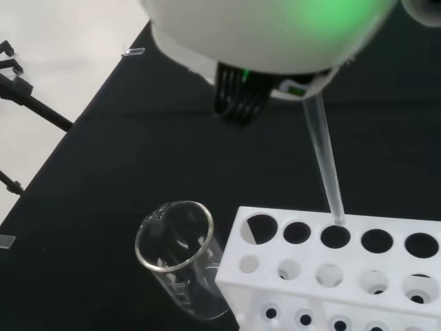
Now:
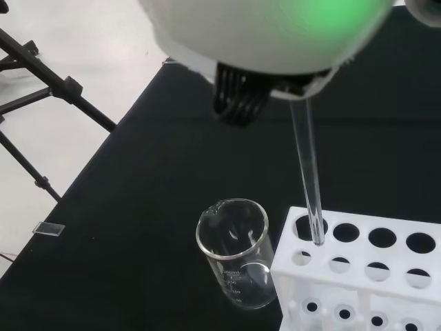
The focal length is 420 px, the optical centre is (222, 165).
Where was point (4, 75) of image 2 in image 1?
out of view
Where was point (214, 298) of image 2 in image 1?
[168, 309]
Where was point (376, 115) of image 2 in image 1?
[341, 98]
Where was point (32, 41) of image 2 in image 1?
[6, 41]
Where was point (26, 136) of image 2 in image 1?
[4, 139]
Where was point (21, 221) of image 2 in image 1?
hidden
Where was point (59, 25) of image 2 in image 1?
[33, 22]
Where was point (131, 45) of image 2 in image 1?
[107, 38]
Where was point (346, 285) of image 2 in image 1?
[295, 293]
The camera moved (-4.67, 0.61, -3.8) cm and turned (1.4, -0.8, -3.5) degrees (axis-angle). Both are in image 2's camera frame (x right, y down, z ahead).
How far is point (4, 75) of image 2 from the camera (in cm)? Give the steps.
In image 1: out of view, so can't triangulate
Estimated depth ≈ 275.5 cm
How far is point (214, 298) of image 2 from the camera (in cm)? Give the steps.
In image 1: (168, 309)
Lens distortion: small
Without the rotation = (168, 309) rotated by (-1.4, 0.8, 3.5) degrees = (164, 317)
Disparity in x = 164 − 214 = -50 px
Pixels from centre = 164 − 222 = -58 px
Depth = (focal length × move right − pixels from centre × move ahead) ÷ disparity = (420 × (-4.67) − (-58) × (-3.8)) ÷ (-50) = (-1961.4 − 220.4) ÷ (-50) = -2181.8 ÷ (-50) = 43.6 cm
